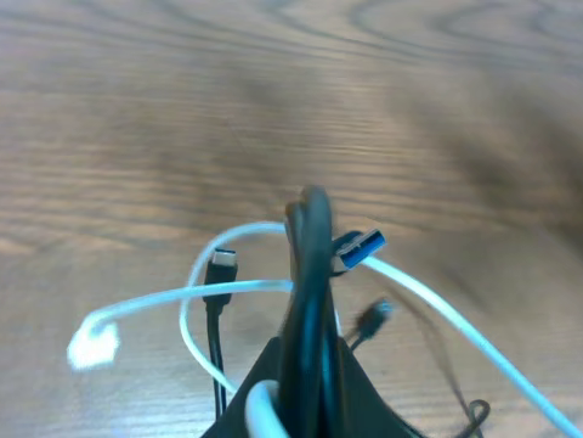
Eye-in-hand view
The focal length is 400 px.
Find the real distance, not the image one, between the surface at (436, 179) and the surface at (111, 192).
About 30.7 cm.
What's the z-distance of the surface at (436, 179) from the camera?
39.8 cm from the camera.
How much is the distance from the surface at (213, 97) to the surface at (499, 263)?
Roughly 32.6 cm in a straight line.
